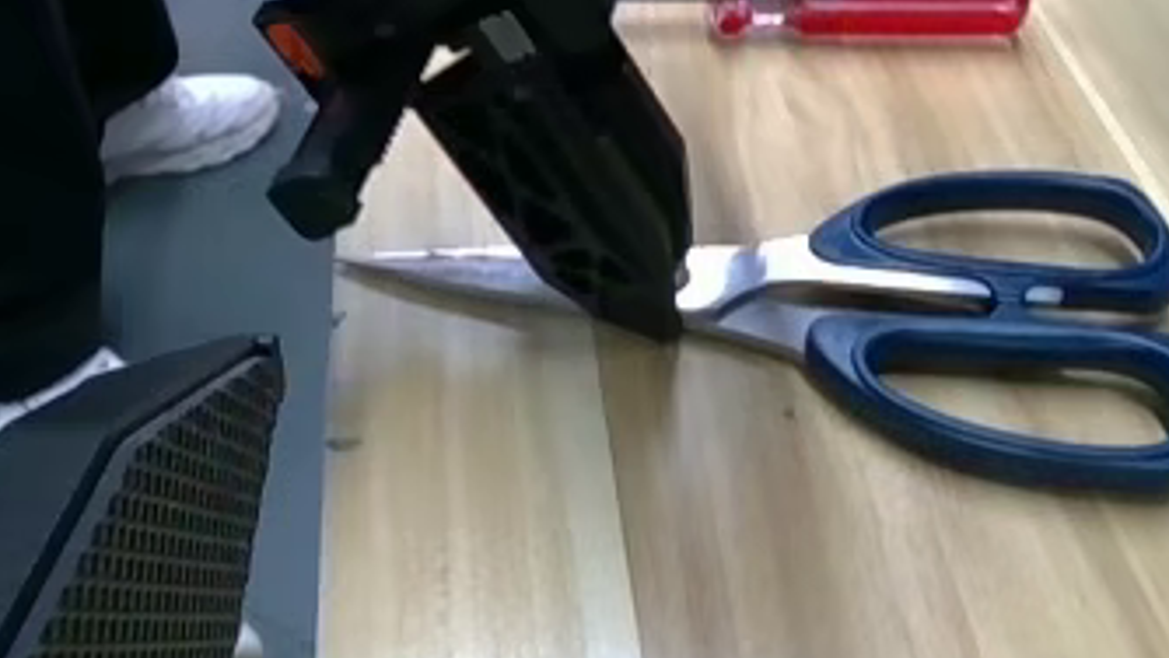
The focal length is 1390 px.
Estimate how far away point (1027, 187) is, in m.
0.32
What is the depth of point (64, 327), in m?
1.14
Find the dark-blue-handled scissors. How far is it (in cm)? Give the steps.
Location: (848, 302)
Edge pixels: (694, 332), (1163, 332)
Span in the image = 1163 - 694 = 469 px
True span: about 9.6 cm
Depth = focal length * true span / span in the image = 1390 * 9.6 / 469 = 28.5 cm
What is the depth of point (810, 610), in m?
0.24
